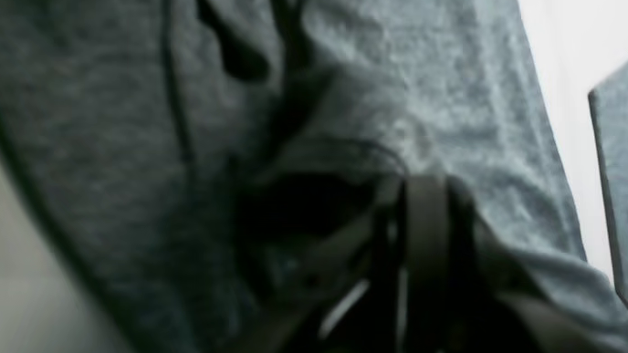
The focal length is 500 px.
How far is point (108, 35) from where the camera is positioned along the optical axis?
0.626 ft

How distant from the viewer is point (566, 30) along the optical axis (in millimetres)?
356

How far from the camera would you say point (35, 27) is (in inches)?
7.11

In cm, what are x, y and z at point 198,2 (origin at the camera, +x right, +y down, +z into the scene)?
(-4.1, -6.4, 20.7)

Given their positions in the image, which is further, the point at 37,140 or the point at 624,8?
the point at 624,8

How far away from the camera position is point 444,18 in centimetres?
27.9

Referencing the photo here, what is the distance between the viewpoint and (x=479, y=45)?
0.956ft

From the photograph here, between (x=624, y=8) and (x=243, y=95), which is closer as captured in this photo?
(x=243, y=95)

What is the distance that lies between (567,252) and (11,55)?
0.335 meters

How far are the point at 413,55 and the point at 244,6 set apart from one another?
0.094 metres

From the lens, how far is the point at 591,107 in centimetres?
37.6

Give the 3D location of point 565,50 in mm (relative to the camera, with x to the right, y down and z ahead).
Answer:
(187, -95, 354)

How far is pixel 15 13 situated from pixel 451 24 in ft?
0.653

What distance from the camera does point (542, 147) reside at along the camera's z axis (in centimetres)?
32.8

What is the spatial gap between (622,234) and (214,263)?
377 millimetres

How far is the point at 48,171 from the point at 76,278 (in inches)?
1.40

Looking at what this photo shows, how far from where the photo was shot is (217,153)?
202mm

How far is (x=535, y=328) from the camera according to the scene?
0.068 m

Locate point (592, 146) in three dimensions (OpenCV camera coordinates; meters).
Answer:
(0.228, -0.027, 0.378)

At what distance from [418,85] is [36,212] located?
17.9 centimetres

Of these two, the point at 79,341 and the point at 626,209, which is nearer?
the point at 79,341
